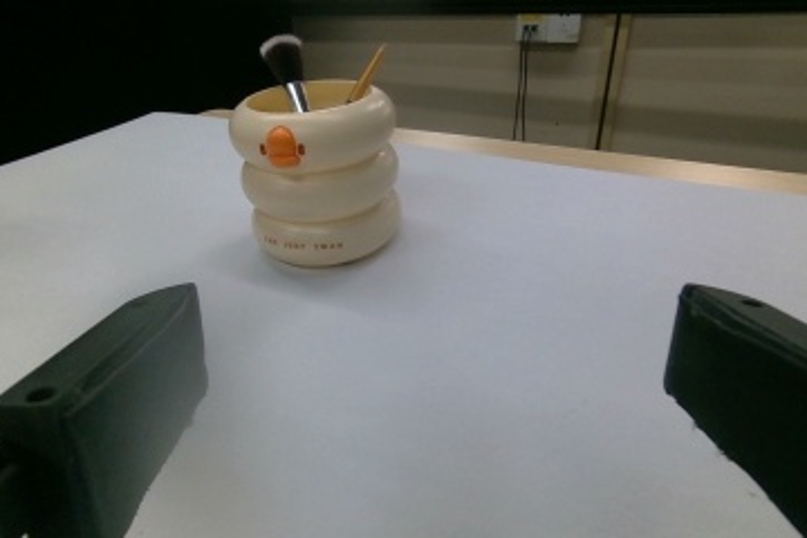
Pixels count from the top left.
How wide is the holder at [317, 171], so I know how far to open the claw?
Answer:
95 mm
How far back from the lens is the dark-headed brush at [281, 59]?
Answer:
Depth: 315 mm.
